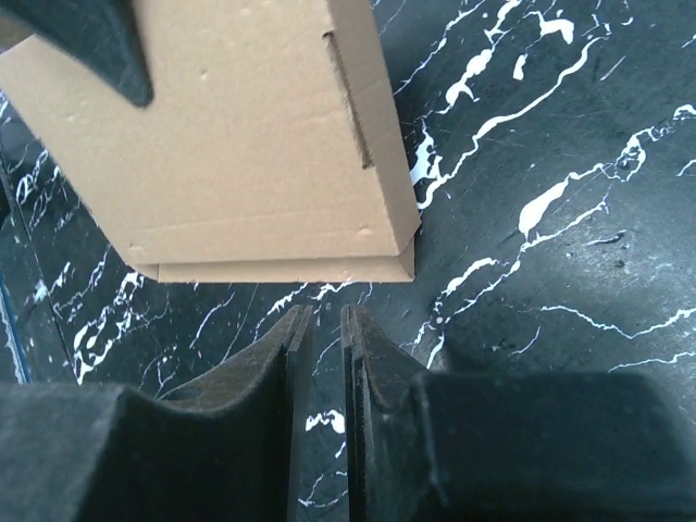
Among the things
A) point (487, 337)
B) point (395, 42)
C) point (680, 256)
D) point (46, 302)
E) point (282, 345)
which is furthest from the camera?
point (46, 302)

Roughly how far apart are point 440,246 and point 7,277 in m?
0.473

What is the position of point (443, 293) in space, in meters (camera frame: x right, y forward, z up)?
(0.043, 0.197, -0.013)

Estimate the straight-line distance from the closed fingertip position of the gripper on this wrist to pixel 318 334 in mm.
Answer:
84

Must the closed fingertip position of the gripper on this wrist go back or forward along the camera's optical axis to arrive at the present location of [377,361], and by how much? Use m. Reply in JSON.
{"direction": "back", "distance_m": 0.058}

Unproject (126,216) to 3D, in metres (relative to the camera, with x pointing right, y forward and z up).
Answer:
(-0.130, 0.248, 0.028)

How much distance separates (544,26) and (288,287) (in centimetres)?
17.7

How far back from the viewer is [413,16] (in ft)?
0.714

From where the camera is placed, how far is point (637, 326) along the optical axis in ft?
0.513

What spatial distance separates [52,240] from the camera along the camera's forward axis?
396 millimetres

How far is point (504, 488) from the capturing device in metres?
0.029

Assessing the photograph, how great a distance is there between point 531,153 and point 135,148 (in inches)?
7.38

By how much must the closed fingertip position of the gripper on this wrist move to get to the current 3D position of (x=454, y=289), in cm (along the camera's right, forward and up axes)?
(5.6, 4.5, 0.6)

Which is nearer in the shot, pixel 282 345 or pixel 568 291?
pixel 282 345

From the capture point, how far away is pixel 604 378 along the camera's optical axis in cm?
3.5

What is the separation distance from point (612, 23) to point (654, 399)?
192 millimetres

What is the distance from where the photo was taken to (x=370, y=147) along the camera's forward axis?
0.547 feet

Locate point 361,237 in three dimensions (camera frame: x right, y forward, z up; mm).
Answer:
(6, 189, 12)

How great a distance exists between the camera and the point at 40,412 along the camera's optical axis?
0.033 m

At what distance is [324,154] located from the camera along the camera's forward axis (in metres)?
0.173

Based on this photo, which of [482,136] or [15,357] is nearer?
[482,136]

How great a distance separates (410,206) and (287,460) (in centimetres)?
12.4

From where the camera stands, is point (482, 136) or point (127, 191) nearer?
point (482, 136)

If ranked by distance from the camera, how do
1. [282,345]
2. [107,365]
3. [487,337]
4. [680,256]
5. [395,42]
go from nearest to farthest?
1. [282,345]
2. [680,256]
3. [487,337]
4. [395,42]
5. [107,365]

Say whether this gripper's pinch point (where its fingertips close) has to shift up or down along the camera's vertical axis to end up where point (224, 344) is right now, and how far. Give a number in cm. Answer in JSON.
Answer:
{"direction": "down", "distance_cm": 3.3}

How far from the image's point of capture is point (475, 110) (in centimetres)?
19.6

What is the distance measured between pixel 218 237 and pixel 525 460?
215 millimetres
